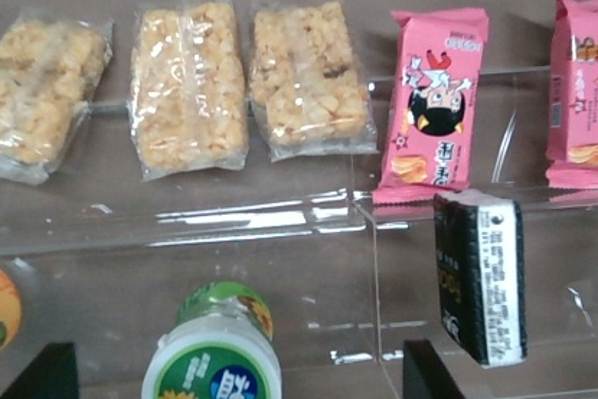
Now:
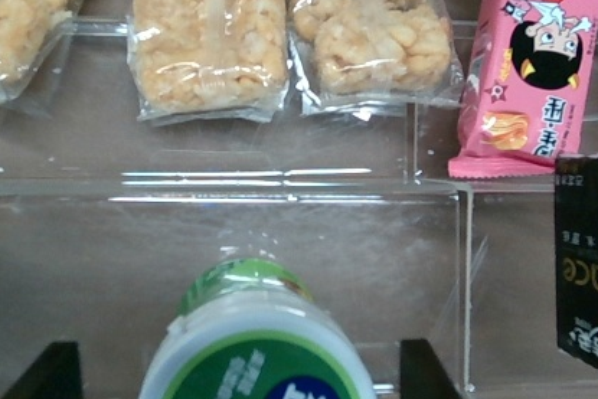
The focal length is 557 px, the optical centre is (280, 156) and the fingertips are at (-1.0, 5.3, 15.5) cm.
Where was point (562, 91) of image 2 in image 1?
[451, 136]
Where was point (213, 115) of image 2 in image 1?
[196, 172]
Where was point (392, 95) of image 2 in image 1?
[325, 148]
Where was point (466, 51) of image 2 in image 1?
[390, 98]
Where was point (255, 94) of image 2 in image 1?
[224, 156]
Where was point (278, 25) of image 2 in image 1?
[237, 101]
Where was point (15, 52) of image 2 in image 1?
[50, 142]
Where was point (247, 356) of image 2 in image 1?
[200, 356]
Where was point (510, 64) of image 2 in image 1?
[409, 119]
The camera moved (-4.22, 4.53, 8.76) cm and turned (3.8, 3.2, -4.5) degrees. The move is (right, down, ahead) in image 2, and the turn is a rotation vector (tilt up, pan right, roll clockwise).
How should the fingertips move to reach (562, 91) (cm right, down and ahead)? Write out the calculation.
Same point in image 1: (451, 136)
Lens distortion: small
With the camera's turn undone = (451, 136) rotated by (-3.8, -3.2, 4.5) degrees = (417, 185)
Disparity in x = 417 - 562 = -145 px
Pixels from centre = 417 - 280 = 137 px
Depth = (focal length * move right - pixels from centre * move ahead) / disparity = (557 * (-4.22) - 137 * 8.76) / (-145) = (-2350.54 - 1200.12) / (-145) = -3550.66 / (-145) = 24.5 cm
Right of the camera = (x - centre x) * depth / focal length = (562 - 280) * 24.5 / 557 = 12.4 cm
Down from the camera = (y - centre y) * depth / focal length = (91 - 156) * 24.5 / 557 = -2.9 cm
Offset = (right, down, depth) - fingertips = (12.4, -2.9, 24.5) - (-1.0, 5.3, 15.5) = (13.4, -8.2, 9.0) cm
Between the fingers? no
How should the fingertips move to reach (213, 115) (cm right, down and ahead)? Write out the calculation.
Same point in image 1: (196, 172)
Lens distortion: small
With the camera's turn undone = (196, 172) rotated by (-3.8, -3.2, 4.5) degrees = (161, 201)
Disparity in y = 201 - 115 = 86 px
Pixels from centre = 201 - 156 = 45 px
Depth = (focal length * move down - pixels from centre * move ahead) / disparity = (557 * 4.53 - 45 * 8.76) / 86 = (2523.21 - 394.2) / 86 = 2129.01 / 86 = 24.8 cm
Right of the camera = (x - centre x) * depth / focal length = (213 - 280) * 24.8 / 557 = -3.0 cm
Down from the camera = (y - centre y) * depth / focal length = (115 - 156) * 24.8 / 557 = -1.8 cm
Offset = (right, down, depth) - fingertips = (-3.0, -1.8, 24.8) - (-1.0, 5.3, 15.5) = (-2.0, -7.1, 9.3) cm
Between the fingers? no
